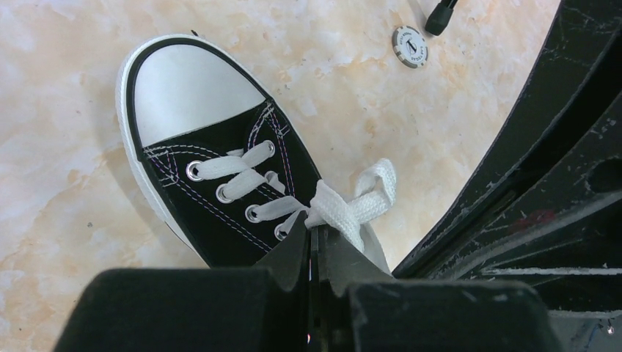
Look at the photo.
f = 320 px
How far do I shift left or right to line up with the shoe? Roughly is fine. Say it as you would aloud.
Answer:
Left: four centimetres.
